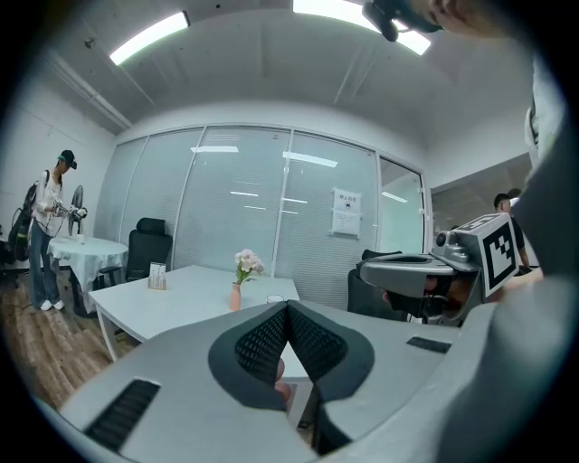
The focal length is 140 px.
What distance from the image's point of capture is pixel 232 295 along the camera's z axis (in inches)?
23.80

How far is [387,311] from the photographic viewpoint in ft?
2.58

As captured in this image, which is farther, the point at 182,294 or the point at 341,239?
the point at 341,239

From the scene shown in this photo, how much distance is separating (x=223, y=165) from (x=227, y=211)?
0.54 meters

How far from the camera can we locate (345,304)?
4.420 feet

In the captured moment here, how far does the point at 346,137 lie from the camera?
1503 millimetres

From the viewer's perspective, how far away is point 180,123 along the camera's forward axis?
1322mm

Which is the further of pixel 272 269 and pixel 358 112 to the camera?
pixel 358 112

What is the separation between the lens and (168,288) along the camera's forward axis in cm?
61.8

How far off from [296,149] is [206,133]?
1.17 metres

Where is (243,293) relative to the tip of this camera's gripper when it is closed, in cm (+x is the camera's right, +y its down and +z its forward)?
(-30.5, 34.8, 69.9)

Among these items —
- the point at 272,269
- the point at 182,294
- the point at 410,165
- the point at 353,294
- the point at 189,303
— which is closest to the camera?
the point at 189,303

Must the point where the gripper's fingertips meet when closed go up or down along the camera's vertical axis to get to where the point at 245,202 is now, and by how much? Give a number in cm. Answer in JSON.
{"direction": "up", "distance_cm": 34.9}

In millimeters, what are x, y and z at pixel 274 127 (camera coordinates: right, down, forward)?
(-185, -1245, 1393)

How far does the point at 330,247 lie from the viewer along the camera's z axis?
4.512 feet

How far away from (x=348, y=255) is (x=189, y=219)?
1.76 meters

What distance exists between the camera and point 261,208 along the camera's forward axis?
4.384ft

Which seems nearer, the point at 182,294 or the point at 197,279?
the point at 182,294

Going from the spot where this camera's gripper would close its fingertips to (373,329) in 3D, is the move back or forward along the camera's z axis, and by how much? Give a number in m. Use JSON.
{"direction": "back", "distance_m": 0.059}

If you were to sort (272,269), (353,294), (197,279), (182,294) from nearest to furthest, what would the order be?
(182,294), (197,279), (353,294), (272,269)

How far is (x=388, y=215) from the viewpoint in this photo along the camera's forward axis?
4.918 ft

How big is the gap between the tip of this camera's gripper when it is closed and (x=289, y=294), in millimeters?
888

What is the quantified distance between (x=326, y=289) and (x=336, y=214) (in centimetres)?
80.1

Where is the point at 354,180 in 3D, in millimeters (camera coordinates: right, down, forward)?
(744, -592, 1450)

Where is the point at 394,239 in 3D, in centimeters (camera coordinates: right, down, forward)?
(133.0, 10.2, 148.8)

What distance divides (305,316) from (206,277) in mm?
1167

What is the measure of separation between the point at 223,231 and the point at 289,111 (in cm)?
171.6
